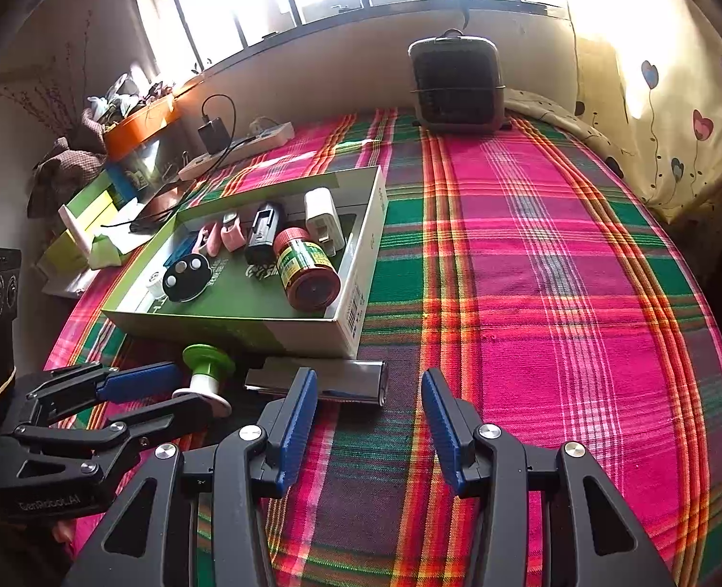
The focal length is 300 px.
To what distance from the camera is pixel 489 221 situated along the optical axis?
0.200m

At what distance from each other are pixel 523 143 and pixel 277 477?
389 mm

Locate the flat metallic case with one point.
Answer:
(320,382)

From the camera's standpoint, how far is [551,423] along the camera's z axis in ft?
0.335

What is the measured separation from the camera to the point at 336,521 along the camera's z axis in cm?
9.8

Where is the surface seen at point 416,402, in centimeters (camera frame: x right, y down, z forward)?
(2.6, 5.0, 12.8)

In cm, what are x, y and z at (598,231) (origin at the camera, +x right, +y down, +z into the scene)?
(18.0, -4.9, 16.7)

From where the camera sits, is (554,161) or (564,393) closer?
(564,393)

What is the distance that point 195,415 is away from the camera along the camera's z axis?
0.116 meters

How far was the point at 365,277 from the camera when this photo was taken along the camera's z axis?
169 mm

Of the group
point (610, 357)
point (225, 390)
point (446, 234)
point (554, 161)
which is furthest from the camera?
point (554, 161)

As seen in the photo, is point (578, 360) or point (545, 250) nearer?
point (578, 360)

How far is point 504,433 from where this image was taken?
7.2cm

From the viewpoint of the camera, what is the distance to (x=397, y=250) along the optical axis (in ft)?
0.652

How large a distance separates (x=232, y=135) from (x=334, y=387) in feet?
2.171

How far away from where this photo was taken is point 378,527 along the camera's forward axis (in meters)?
0.093

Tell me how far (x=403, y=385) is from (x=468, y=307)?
0.187ft

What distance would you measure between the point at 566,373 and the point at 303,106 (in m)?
0.636
